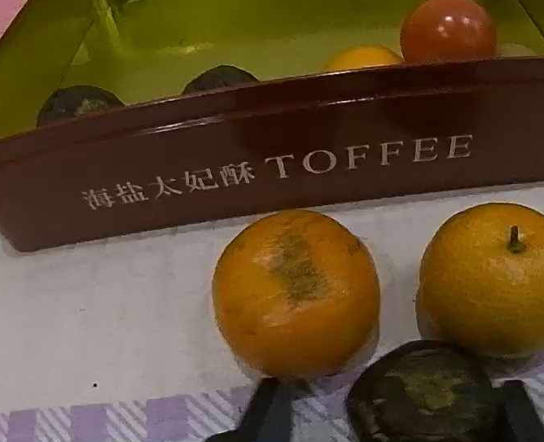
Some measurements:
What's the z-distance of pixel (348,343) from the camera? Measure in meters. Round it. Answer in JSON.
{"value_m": 0.11}
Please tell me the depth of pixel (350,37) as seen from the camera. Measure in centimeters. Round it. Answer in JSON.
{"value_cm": 22}
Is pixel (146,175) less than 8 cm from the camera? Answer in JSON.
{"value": false}
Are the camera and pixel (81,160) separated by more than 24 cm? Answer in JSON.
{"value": false}
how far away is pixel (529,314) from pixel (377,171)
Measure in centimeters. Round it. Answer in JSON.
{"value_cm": 7}
